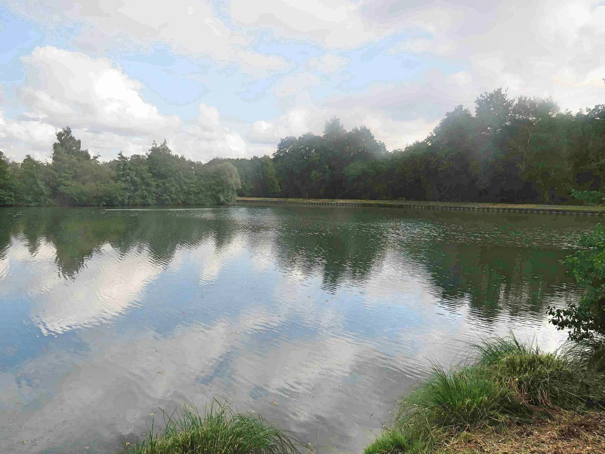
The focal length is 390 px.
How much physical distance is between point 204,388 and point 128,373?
1.33 metres

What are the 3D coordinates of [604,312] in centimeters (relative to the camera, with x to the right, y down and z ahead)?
(373, 105, 479)

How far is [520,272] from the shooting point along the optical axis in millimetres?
12945

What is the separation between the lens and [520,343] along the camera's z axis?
20.7 feet

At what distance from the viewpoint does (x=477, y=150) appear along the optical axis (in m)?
47.9

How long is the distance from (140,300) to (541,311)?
949 centimetres

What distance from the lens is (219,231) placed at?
942 inches

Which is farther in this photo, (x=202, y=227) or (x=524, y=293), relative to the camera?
(x=202, y=227)

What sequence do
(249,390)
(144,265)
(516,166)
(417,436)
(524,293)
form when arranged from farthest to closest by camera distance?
(516,166) > (144,265) > (524,293) > (249,390) > (417,436)

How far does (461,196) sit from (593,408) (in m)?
53.2

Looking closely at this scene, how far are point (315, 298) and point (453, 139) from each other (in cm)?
4658

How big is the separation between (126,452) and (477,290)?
31.3 ft

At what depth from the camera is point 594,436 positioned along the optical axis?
3.25 m

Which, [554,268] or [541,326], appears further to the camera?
[554,268]

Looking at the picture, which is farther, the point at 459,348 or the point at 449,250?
the point at 449,250

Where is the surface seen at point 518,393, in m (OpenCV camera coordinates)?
(2.24, 1.73, 4.01)

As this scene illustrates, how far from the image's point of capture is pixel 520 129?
4606 cm

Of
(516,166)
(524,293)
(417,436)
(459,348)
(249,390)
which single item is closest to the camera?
(417,436)

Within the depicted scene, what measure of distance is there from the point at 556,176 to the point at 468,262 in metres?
35.2

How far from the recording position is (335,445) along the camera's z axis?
13.6ft

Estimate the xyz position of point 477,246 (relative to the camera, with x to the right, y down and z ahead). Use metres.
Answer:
(8.32, 0.91, 18.44)

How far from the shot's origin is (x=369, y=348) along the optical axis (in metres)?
6.73

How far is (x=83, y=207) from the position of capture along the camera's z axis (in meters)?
45.9
